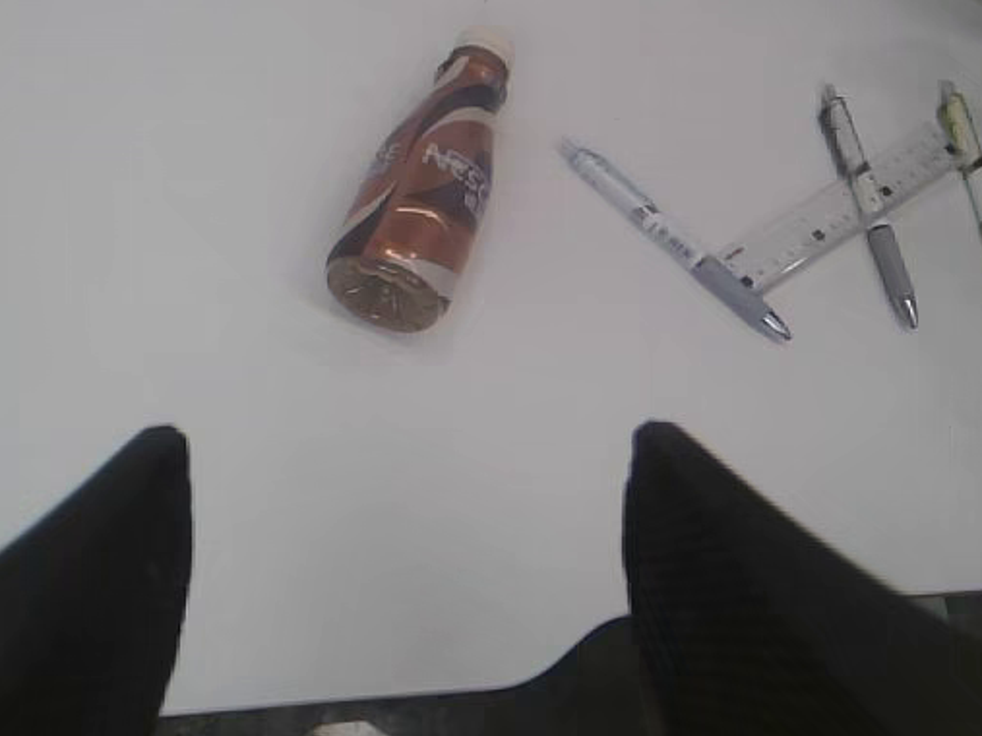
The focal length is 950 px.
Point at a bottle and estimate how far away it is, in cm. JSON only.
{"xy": [398, 258], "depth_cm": 39.8}
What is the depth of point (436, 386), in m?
0.436
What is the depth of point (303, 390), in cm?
42.6
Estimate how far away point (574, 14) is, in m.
0.555
